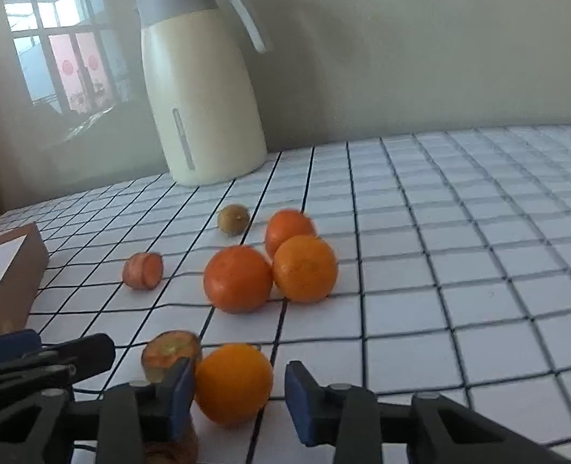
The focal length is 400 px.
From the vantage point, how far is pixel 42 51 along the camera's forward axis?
561 mm

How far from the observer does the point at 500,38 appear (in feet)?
1.56

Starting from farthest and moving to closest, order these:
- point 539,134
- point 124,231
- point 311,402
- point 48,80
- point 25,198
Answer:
point 25,198 → point 48,80 → point 539,134 → point 124,231 → point 311,402

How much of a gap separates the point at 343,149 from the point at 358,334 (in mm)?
360

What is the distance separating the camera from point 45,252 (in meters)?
0.38

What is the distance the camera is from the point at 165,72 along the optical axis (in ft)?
1.43

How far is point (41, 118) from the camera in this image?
2.021 feet

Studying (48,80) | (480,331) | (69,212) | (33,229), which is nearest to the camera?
(480,331)

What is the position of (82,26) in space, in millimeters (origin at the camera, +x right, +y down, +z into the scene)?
(-319, -350, 540)

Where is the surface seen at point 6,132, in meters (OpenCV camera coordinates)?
(-0.533, -0.211, 0.634)

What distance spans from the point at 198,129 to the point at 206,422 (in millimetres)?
363

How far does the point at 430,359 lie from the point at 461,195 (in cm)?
20.3

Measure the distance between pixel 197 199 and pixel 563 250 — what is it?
1.215 ft

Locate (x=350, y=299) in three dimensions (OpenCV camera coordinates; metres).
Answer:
(0.038, 0.039, 0.234)

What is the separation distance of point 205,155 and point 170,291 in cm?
23.1

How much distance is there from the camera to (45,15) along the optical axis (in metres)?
0.53

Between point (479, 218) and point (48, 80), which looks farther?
point (48, 80)

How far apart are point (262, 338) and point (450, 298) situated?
4.32 inches

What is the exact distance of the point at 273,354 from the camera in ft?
0.67

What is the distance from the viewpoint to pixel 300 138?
1.921ft

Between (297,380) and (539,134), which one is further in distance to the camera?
(539,134)

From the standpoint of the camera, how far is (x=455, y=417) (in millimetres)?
77

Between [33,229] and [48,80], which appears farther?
[48,80]
